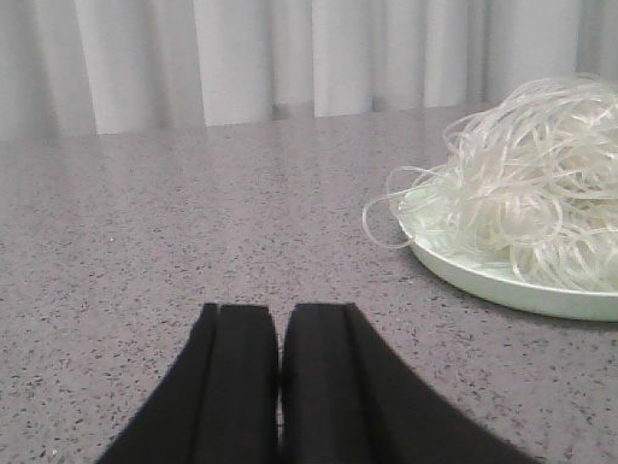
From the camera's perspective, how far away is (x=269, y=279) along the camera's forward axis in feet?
1.119

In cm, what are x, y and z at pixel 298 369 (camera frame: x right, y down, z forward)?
(-0.2, 2.2, 9.5)

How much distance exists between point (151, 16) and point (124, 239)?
37.0cm

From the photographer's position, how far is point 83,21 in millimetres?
643

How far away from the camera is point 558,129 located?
12.37 inches

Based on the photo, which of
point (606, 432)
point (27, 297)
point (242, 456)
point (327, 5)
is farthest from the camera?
point (327, 5)

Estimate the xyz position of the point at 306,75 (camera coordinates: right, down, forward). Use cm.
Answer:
(-0.3, -19.1, 71.6)

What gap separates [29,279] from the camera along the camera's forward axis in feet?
1.187

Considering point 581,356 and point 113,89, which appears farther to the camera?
point 113,89

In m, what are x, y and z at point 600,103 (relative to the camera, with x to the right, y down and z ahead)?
(0.151, -0.067, 0.313)

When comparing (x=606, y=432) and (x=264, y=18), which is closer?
(x=606, y=432)

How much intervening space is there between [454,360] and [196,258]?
0.583 ft

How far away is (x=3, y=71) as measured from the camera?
0.663 meters

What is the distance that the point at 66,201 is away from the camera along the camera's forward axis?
488mm

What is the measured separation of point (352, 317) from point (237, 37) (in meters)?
0.616

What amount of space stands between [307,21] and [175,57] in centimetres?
16.3

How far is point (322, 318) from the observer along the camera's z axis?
111mm

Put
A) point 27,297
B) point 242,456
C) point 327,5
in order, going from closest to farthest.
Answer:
point 242,456
point 27,297
point 327,5

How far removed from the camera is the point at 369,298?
0.314 meters

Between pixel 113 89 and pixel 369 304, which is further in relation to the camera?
pixel 113 89

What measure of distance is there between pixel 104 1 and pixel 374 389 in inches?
26.24

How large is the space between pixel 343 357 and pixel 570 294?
0.203 m

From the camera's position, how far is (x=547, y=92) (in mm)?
328
